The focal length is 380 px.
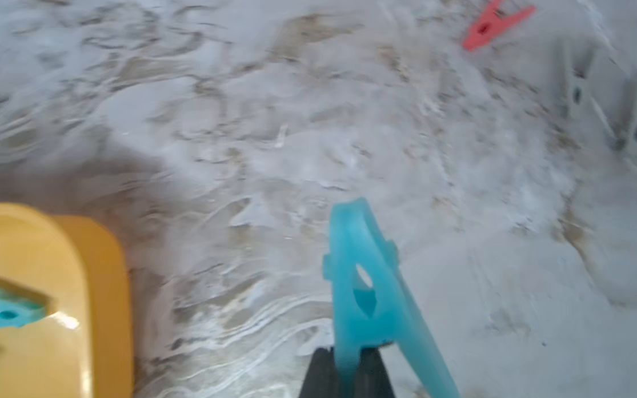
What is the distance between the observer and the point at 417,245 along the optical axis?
0.885 ft

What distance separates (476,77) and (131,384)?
0.296 meters

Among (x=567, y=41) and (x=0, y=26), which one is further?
(x=0, y=26)

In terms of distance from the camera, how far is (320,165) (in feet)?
0.893

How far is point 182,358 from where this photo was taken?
28.1cm

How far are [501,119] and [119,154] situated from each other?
0.273 metres

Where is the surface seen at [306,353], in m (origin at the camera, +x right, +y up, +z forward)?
(-0.007, -0.096, 0.276)

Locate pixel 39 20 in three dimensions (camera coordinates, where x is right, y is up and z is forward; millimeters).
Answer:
(-200, 122, 281)

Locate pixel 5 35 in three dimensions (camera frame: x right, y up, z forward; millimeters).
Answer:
(-223, 111, 283)

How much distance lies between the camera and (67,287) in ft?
0.923

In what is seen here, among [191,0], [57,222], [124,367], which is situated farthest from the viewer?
[191,0]

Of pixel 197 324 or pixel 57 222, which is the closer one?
pixel 57 222

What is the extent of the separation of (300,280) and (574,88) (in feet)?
0.748

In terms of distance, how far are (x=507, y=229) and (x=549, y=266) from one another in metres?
0.037

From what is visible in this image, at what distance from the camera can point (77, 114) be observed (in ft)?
0.924

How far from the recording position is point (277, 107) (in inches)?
10.75

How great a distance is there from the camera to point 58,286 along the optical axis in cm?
28.2

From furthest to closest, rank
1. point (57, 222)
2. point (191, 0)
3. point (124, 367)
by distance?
point (191, 0) > point (124, 367) > point (57, 222)

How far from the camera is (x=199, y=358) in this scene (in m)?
0.280

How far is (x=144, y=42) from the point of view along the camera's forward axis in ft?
0.911

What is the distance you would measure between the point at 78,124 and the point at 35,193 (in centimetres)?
5.2

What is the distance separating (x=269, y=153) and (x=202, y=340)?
126 millimetres

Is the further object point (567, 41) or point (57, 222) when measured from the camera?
point (567, 41)
